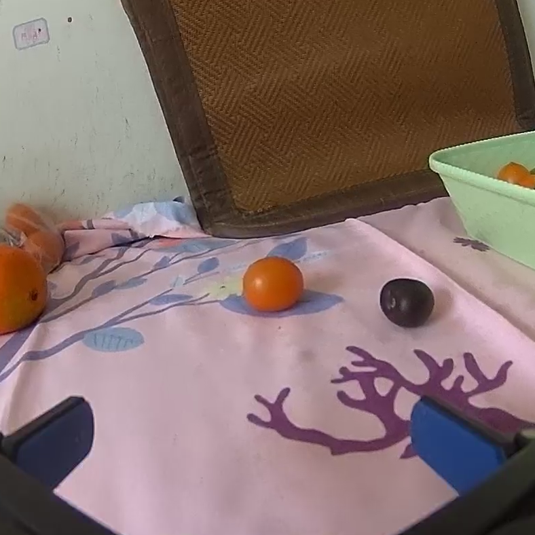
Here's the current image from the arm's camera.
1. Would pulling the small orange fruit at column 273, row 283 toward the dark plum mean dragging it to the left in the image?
No
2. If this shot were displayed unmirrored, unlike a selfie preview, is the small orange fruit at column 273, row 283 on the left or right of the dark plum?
Left
